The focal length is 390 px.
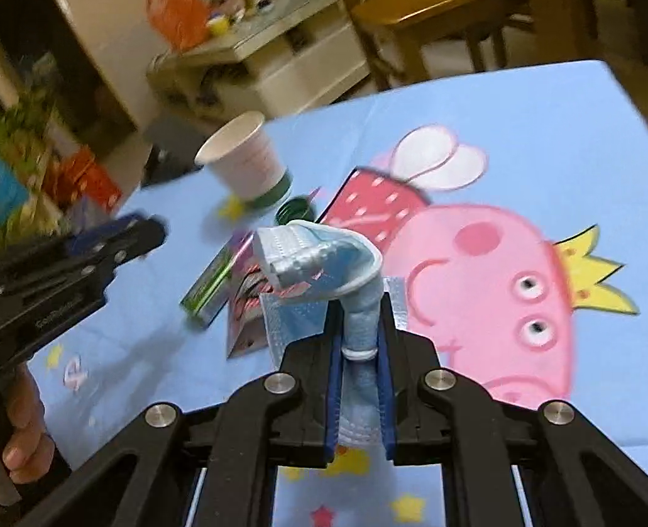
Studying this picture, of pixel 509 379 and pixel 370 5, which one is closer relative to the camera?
pixel 509 379

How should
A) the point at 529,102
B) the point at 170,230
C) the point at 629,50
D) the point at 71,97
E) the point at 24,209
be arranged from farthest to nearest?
the point at 71,97
the point at 629,50
the point at 24,209
the point at 170,230
the point at 529,102

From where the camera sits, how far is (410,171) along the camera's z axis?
0.28 meters

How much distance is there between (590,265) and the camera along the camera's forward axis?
169 mm

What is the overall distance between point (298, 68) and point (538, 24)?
932 mm

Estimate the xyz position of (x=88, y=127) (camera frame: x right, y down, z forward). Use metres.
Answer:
(-2.289, -1.190, 3.029)

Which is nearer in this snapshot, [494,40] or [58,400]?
[58,400]

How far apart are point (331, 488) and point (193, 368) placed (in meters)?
0.14

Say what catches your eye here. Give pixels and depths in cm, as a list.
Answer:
- crumpled blue face mask (324, 258): 10.3 cm

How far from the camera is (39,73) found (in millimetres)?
2541

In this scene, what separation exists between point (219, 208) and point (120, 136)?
3.46m

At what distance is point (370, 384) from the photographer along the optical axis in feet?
0.38

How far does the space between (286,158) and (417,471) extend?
1.039ft

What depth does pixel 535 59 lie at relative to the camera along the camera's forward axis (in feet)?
3.48

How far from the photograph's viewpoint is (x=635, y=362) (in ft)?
0.42

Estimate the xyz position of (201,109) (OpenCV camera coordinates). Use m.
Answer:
(-0.729, -0.867, 2.035)

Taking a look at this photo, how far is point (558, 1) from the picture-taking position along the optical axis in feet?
1.69

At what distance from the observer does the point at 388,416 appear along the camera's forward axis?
7.7cm
